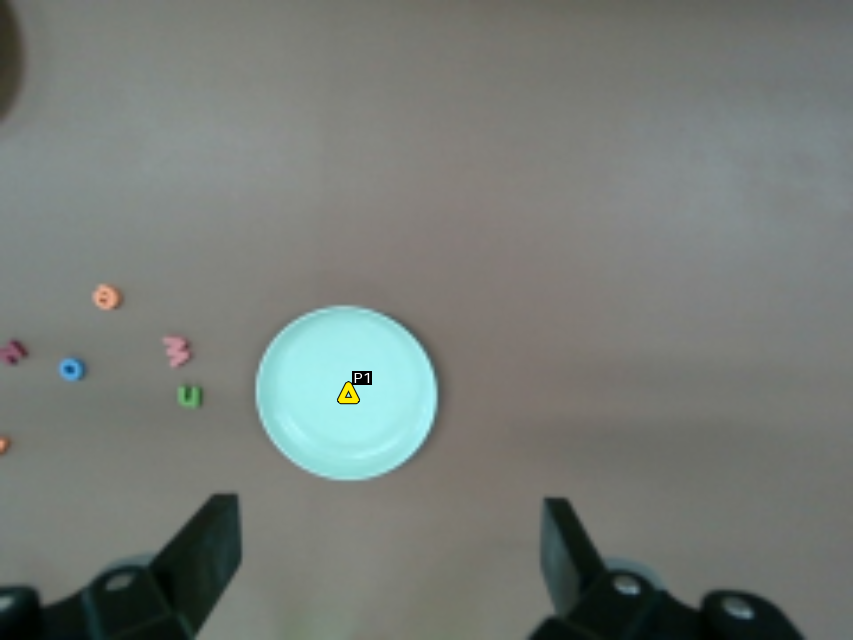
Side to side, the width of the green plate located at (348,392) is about 20.0cm.
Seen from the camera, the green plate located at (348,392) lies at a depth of 58.7cm.
